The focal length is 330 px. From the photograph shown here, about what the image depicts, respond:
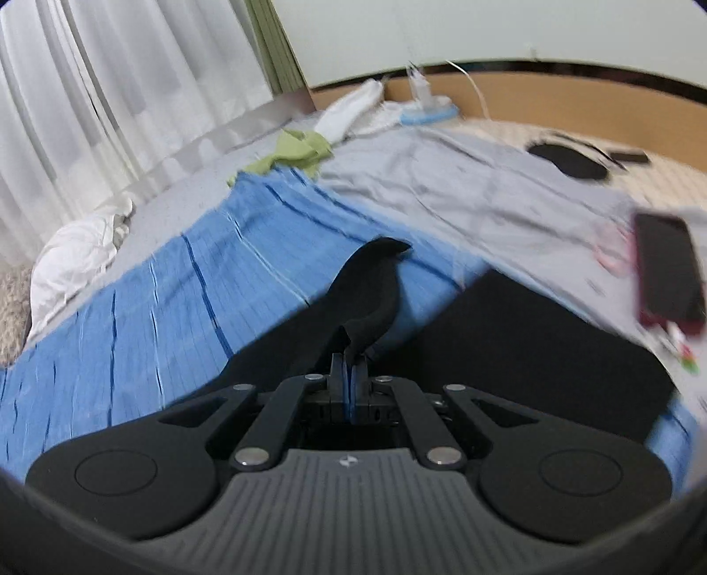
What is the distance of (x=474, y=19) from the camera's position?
1.567ft

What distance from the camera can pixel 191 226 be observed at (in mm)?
720

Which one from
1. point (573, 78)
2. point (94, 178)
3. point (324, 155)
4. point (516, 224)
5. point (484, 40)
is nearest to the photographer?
point (516, 224)

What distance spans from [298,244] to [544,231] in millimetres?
322

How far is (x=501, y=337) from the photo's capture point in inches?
9.03

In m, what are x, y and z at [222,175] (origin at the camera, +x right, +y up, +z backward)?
(-0.477, 0.380, -1.111)

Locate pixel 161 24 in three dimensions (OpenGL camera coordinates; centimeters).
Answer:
(-89.2, 119.0, -100.3)

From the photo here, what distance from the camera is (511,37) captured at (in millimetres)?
440

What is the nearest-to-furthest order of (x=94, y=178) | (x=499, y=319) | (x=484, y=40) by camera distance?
(x=499, y=319) < (x=484, y=40) < (x=94, y=178)

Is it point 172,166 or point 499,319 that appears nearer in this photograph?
point 499,319

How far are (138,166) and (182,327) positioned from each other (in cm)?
131.4

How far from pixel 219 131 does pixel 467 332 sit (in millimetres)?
1623

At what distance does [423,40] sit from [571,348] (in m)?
0.760

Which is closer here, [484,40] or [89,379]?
[89,379]

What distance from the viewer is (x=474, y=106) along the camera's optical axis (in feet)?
2.096

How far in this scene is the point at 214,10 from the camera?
1091 millimetres

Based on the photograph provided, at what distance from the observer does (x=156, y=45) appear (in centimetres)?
104.5

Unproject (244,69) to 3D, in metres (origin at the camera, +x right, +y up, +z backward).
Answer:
(-0.522, 1.019, -1.318)

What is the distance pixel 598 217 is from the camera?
283mm

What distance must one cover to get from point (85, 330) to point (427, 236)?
67.1cm

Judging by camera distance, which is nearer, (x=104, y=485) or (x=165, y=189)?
(x=104, y=485)

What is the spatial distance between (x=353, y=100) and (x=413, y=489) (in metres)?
0.962

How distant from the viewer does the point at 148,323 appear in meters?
0.457
